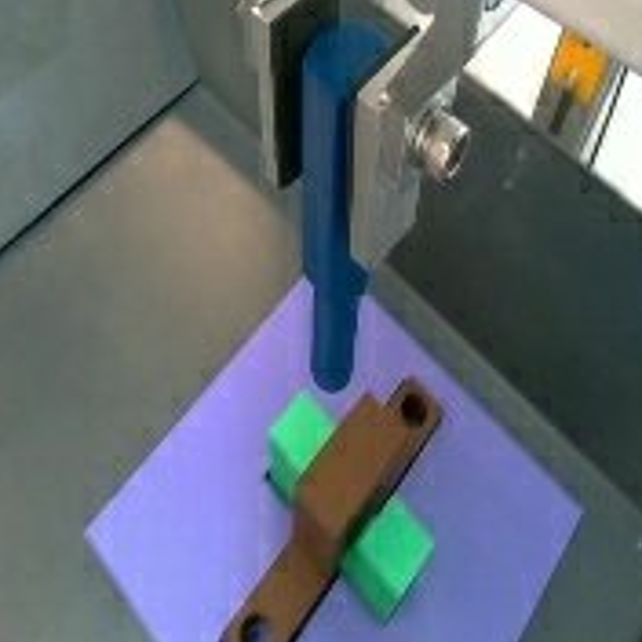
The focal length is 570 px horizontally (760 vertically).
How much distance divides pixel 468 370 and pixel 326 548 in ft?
0.720

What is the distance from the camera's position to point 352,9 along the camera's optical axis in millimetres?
438

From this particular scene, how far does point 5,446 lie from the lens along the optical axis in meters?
0.431

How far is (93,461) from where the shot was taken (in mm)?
430

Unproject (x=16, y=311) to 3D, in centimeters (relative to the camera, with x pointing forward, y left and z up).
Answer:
(47.6, 25.9, 0.6)

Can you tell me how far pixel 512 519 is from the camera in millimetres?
374

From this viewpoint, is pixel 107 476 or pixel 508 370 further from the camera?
pixel 508 370

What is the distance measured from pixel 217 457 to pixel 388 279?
209mm

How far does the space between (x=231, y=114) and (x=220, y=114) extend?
0.037ft

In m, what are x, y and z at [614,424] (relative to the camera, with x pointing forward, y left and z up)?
(0.425, -0.217, -0.058)

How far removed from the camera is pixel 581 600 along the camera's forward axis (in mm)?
409

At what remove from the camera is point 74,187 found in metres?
0.530

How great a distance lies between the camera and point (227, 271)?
50.2cm

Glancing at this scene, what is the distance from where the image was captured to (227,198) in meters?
0.534

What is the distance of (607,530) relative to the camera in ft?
1.411

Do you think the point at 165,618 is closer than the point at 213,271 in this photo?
Yes

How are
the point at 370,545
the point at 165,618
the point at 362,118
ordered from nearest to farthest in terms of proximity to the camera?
1. the point at 362,118
2. the point at 370,545
3. the point at 165,618

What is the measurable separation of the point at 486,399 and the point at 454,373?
0.030m

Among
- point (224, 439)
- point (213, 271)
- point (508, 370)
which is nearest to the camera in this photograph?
point (224, 439)

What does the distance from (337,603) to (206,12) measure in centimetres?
42.3

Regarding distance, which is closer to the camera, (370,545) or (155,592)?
(370,545)

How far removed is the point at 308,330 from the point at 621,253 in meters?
0.216

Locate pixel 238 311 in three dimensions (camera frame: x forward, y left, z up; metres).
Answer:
(0.487, 0.070, 0.006)
